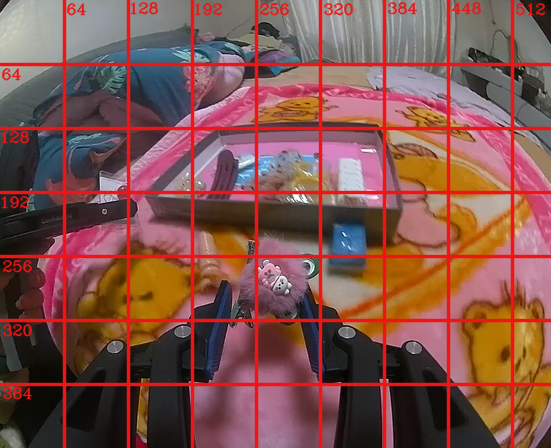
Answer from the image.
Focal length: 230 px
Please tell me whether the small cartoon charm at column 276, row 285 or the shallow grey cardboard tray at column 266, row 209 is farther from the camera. The shallow grey cardboard tray.
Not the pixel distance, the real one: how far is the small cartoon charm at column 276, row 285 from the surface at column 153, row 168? 44.5 centimeters.
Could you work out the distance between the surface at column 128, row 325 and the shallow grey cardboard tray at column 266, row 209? 17.5 centimeters.
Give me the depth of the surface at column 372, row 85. 73.5 centimeters.
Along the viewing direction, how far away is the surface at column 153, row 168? 43.1 centimeters.
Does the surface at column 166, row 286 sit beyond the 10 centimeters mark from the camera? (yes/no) Yes.
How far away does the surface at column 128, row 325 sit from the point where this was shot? 16.7 centimeters.
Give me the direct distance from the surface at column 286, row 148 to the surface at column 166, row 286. 28.7 centimeters.
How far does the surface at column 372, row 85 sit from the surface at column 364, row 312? 90.6 centimeters.
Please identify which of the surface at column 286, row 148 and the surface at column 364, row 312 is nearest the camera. The surface at column 364, row 312.
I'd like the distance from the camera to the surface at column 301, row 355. 13.9 centimeters.
